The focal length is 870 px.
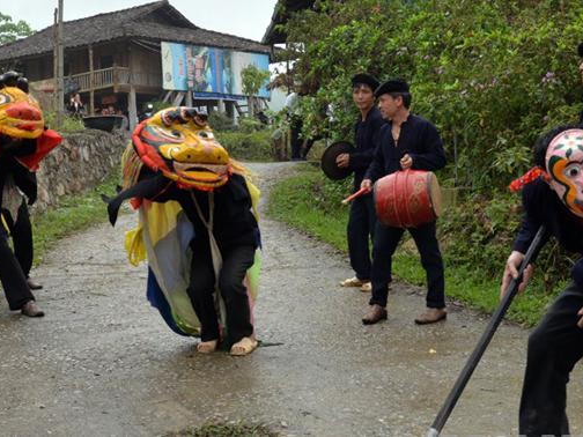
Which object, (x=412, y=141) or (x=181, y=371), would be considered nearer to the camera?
(x=181, y=371)

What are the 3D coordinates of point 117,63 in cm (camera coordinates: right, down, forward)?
(-686, -614, 3451)

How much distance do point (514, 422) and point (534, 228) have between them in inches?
44.9

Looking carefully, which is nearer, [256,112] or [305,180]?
[305,180]

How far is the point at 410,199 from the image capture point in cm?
624

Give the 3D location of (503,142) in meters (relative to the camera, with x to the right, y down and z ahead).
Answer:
(2.11, -0.75, 8.57)

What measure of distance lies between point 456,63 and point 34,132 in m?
4.99

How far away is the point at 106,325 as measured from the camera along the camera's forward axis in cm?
693

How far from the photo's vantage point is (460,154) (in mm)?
9814

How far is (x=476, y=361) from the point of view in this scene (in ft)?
11.6

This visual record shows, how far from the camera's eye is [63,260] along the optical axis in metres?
10.3

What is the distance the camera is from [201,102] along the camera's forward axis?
37.6 meters

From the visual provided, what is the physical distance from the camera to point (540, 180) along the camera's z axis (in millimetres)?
3483

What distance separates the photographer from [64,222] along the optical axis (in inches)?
515

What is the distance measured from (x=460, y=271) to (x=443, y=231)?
3.18 feet

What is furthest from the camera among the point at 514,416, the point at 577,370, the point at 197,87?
the point at 197,87

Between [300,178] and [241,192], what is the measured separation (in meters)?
12.0

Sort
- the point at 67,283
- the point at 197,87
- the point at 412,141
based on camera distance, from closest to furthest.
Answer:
the point at 412,141 → the point at 67,283 → the point at 197,87

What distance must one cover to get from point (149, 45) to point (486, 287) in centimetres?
2828

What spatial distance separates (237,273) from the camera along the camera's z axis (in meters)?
5.76

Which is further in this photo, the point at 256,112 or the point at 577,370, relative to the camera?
the point at 256,112

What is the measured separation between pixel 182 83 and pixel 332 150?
27.6 meters

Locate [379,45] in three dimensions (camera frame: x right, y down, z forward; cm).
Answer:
(131, -255, 1277)
